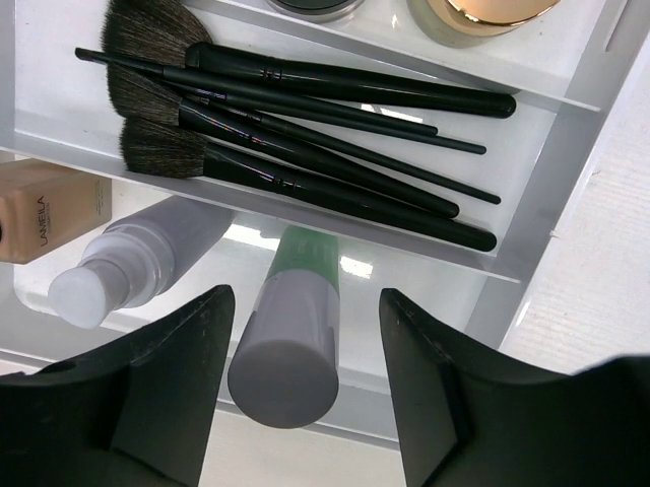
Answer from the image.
Project the fingertip-to-beige bottle at pixel (53, 203) vector onto the approach axis: how long is it?
A: 3.5 cm B: 1.9 cm
-> A
How far to the side of the end effector does the green-white bottle at pixel (282, 377) lie? Give it in centimetres.
-> 0.4 cm to the left
Camera view: the white tray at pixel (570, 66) left or right of the gripper?
A: left B: right
-> B
quick check: the tan compact at pixel (454, 22) left or right of the tool tip
A: left B: right
-> B
left or right of the gripper, the beige bottle at pixel (53, 203)?
A: right B: left
-> B
how much further does the gripper need to advance to be level with the white tray
A: 18.1 cm B: 10.1 cm
-> B
